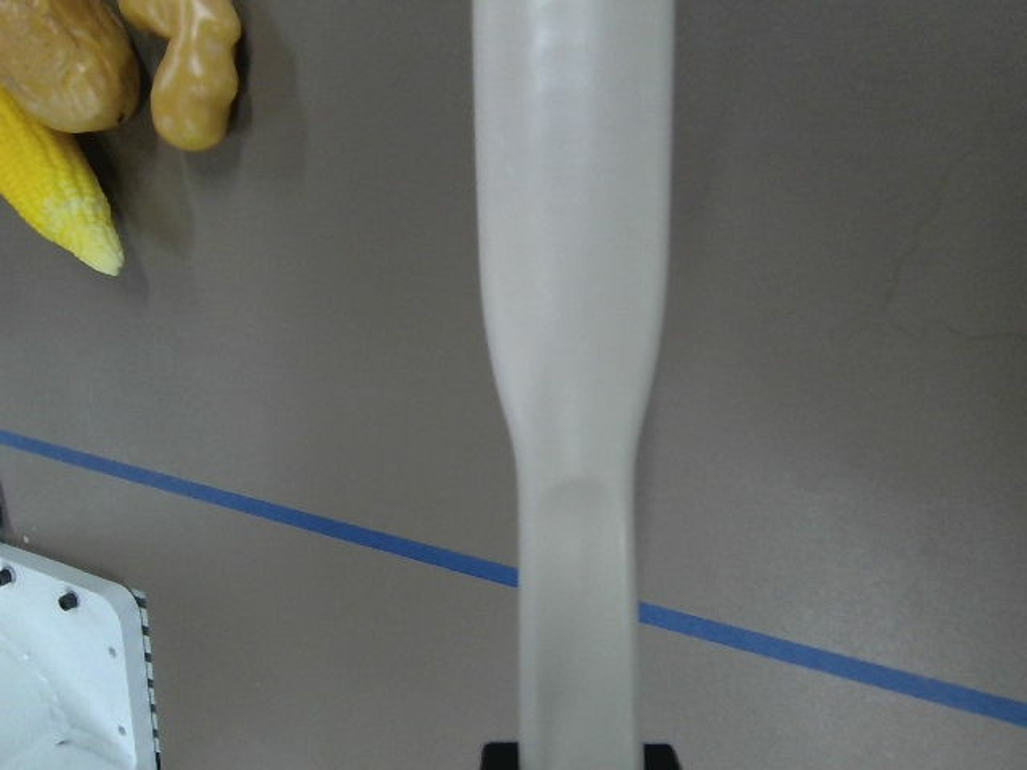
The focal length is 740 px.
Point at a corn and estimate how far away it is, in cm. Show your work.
Location: (48, 180)
Opposite edges: (22, 216), (83, 156)
Apparent size = √((83 - 22)² + (216 - 156)²) = 86 px
Actual size ≈ 4.2 cm
Distance from the camera = focal length · actual size / apparent size = 740 · 4.2 / 86 = 36.1 cm
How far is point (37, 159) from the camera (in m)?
0.361
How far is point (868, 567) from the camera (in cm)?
29.4
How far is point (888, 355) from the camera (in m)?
0.273
